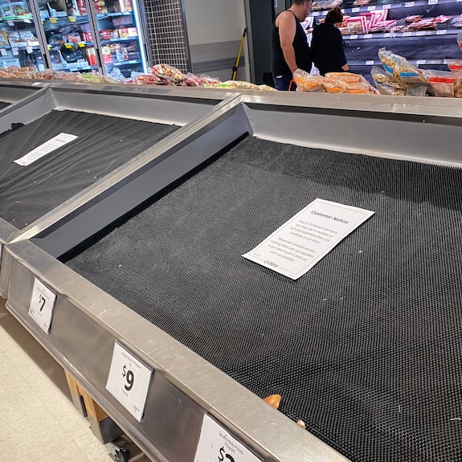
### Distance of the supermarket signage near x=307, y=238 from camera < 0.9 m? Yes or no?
no

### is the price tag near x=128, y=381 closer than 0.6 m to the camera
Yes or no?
no

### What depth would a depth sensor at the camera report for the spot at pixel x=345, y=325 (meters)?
1.08 m

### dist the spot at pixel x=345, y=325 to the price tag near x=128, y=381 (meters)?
0.46 m

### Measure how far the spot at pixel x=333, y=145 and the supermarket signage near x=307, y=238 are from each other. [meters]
0.46 m

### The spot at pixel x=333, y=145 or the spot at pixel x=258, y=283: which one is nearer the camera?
the spot at pixel x=258, y=283

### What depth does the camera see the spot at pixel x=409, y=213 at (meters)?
1.31 m

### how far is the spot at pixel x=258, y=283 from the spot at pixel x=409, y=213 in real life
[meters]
0.40 m

